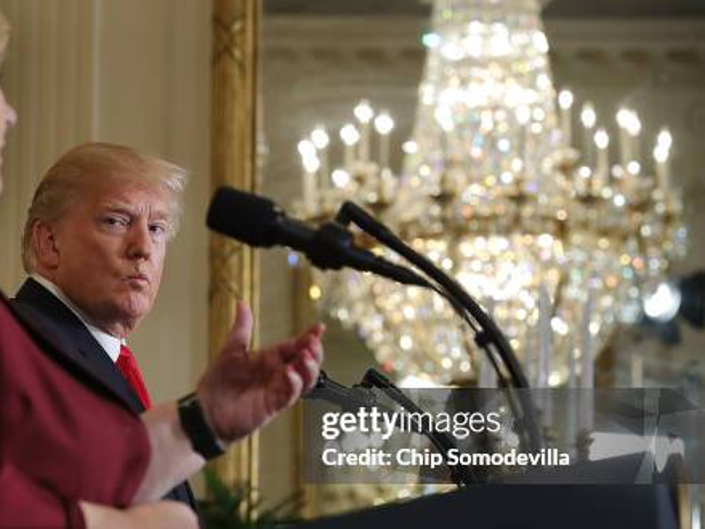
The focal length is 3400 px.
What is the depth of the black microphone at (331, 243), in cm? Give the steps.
Opposite edges: (209, 204), (429, 283)
Actual size across the view: about 17.5 cm
Apparent size = sqrt((429 - 209)^2 + (283 - 204)^2) = 234 px
Depth = focal length * actual size / apparent size = 3400 * 17.5 / 234 = 254.3 cm
